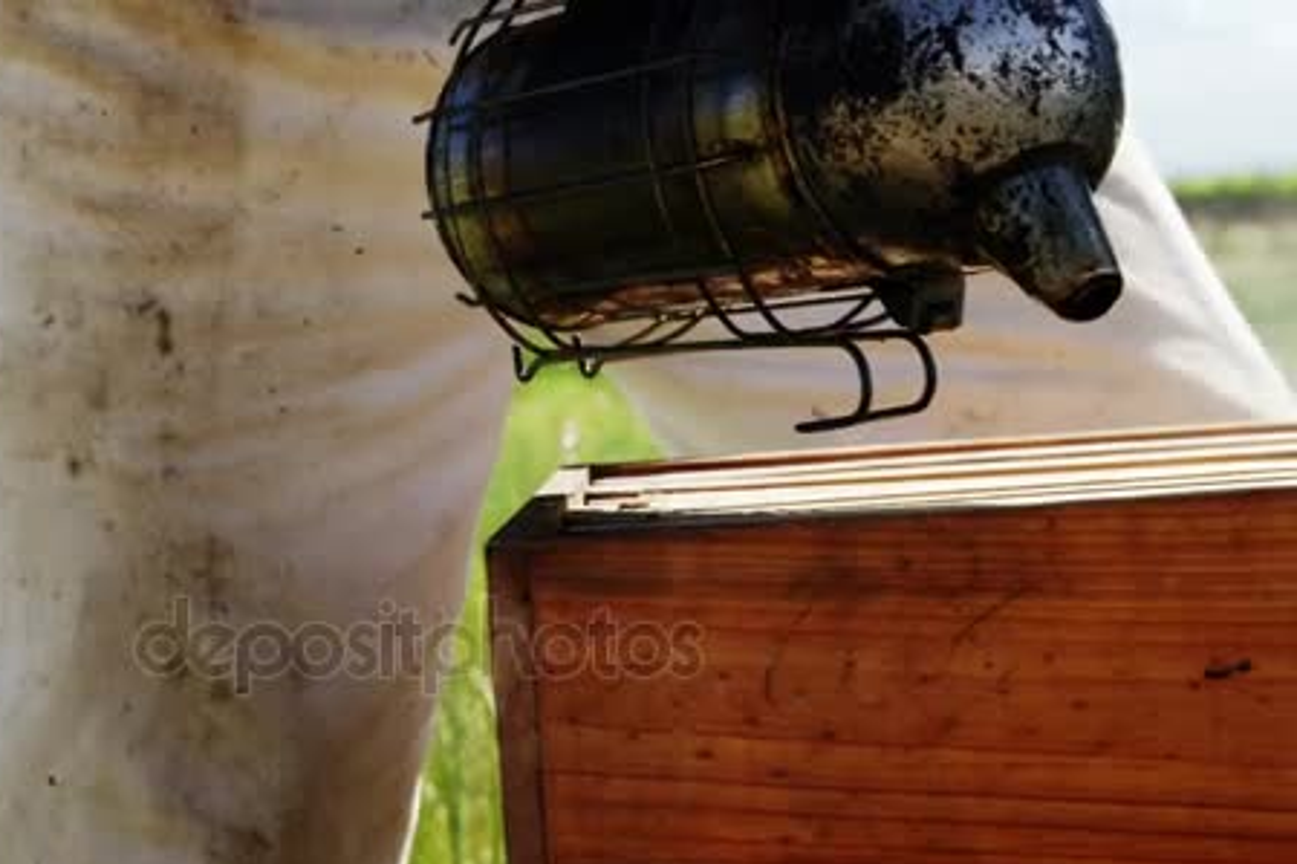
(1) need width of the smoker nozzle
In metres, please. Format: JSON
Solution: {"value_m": 0.032}
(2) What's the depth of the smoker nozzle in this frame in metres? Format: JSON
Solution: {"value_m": 1.107}
